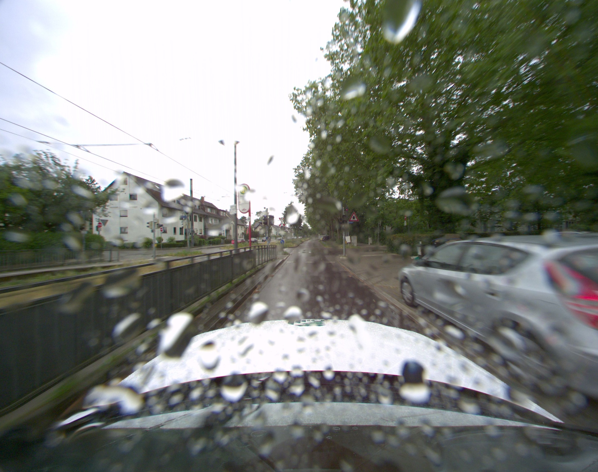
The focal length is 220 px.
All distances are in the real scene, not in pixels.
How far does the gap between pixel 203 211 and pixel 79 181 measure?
108 feet

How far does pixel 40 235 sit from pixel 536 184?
1538 inches

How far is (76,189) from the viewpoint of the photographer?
60.4ft

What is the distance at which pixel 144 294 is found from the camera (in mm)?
2894

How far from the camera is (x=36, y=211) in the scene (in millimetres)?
17210

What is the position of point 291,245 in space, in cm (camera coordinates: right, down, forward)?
(-167, 158, 3267)

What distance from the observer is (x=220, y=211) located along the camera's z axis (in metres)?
62.9

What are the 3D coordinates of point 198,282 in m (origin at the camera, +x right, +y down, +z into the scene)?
(-2.04, 0.92, 4.35)

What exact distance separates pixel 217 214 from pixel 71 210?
43.4 m

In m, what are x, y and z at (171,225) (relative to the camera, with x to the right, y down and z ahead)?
(-23.59, -1.67, 40.01)

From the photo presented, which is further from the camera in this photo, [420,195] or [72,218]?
[72,218]

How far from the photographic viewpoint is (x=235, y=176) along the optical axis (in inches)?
291

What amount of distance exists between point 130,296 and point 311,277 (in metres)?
6.24

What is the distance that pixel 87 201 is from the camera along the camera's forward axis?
18633 millimetres

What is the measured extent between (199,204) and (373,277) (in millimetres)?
50544

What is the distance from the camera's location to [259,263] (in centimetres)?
977

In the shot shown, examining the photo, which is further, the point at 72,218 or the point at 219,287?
the point at 72,218

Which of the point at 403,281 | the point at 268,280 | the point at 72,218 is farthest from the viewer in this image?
the point at 72,218

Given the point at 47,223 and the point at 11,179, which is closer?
the point at 11,179

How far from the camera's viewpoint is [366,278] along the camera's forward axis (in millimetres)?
7893

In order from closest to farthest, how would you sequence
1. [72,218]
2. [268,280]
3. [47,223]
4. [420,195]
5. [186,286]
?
[186,286] → [268,280] → [420,195] → [47,223] → [72,218]

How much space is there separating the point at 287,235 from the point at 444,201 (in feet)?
72.1

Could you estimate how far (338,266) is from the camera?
37.7 feet
